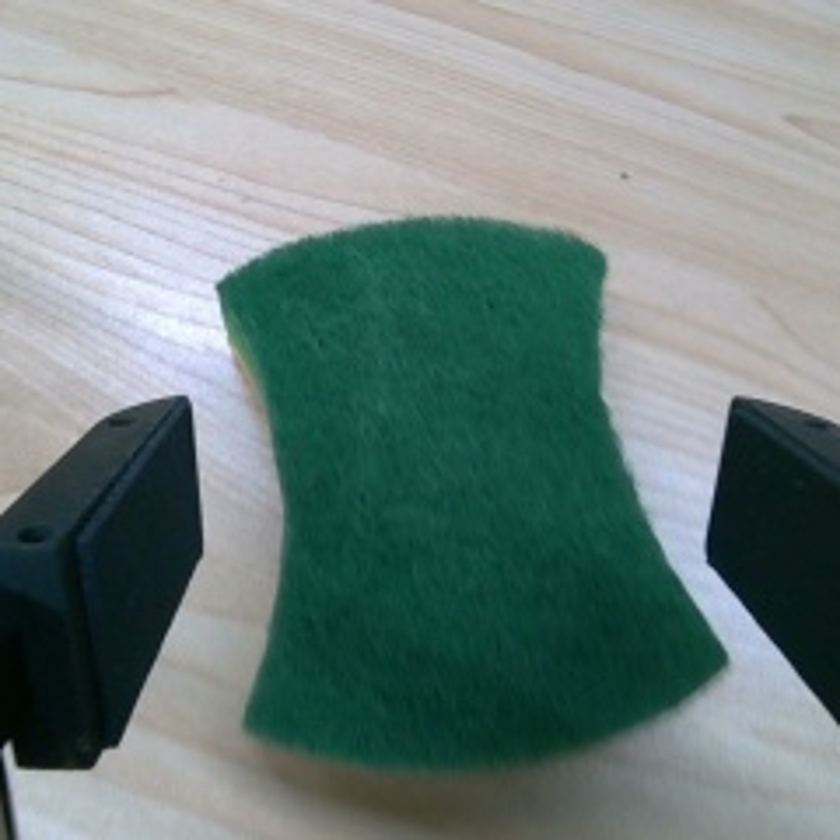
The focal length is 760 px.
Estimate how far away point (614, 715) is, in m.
0.12
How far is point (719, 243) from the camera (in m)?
0.19
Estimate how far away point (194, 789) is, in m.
0.13
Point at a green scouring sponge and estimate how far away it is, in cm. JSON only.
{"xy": [491, 635], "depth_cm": 11.9}
